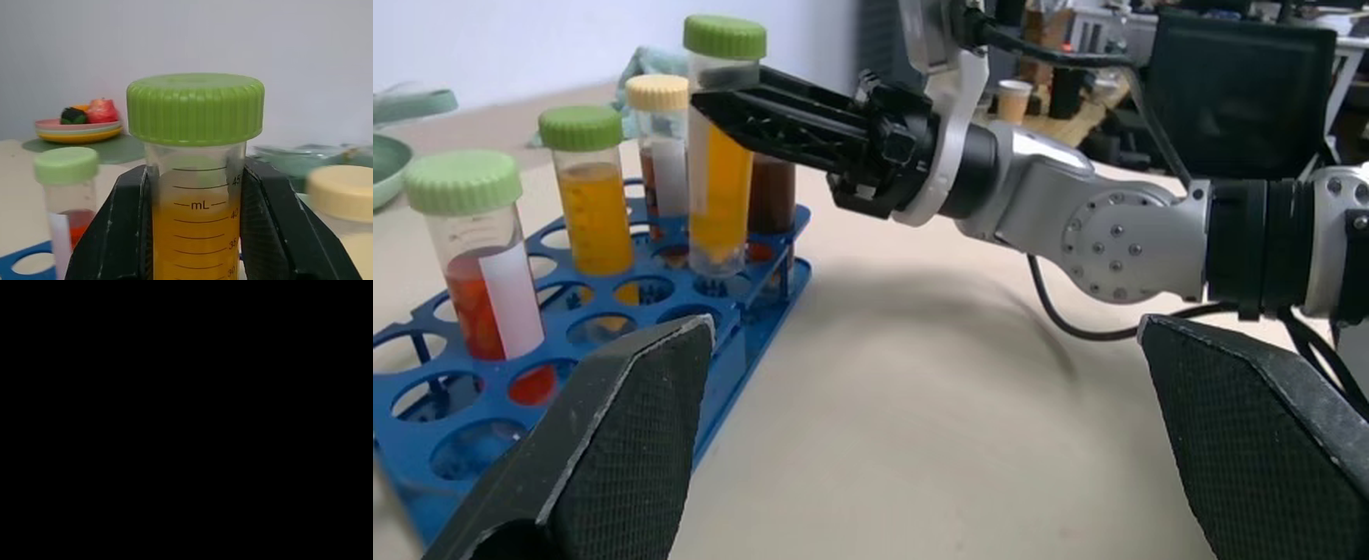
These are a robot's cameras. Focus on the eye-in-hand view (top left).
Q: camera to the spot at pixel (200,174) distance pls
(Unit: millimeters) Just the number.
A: 79
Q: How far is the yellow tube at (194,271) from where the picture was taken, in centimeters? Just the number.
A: 8.7
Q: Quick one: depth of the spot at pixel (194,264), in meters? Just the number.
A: 0.087
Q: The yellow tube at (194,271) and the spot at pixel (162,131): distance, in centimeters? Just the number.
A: 4.0
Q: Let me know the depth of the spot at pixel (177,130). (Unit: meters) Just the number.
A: 0.071
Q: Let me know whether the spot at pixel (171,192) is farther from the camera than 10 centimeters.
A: No.
